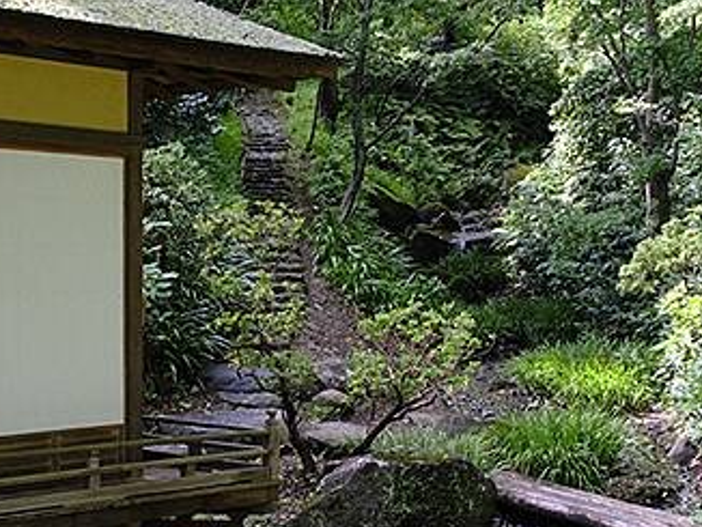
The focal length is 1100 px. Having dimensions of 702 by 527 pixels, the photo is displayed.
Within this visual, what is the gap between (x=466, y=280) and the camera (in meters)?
20.8

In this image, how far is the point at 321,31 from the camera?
21695mm

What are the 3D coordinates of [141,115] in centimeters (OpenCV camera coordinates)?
(-154, -109, 795)

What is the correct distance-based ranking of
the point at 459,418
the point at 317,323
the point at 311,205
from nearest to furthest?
the point at 459,418, the point at 317,323, the point at 311,205

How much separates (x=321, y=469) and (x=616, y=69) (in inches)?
330

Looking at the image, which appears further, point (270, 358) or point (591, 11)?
point (591, 11)

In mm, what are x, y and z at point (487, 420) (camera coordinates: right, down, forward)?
(1789, 2070, 14589)

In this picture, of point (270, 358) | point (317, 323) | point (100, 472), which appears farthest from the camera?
point (317, 323)

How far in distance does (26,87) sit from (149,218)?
7.96 metres

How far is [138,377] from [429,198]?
1536 centimetres

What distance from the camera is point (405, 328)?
12.0m

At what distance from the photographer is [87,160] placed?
7684mm

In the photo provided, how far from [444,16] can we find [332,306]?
21.4ft

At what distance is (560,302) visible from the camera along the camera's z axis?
18.8 meters

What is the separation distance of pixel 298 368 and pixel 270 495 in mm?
4484

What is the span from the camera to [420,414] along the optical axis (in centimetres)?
1494

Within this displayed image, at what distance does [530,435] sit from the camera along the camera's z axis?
1281cm

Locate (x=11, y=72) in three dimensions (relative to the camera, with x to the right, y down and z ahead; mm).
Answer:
(-2277, -1289, 7232)

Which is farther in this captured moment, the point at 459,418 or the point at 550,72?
the point at 550,72

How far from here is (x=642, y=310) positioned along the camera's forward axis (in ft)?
56.4

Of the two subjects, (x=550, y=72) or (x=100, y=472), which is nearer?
(x=100, y=472)

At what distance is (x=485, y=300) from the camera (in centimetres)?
2051

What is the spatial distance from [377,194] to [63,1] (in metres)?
15.2
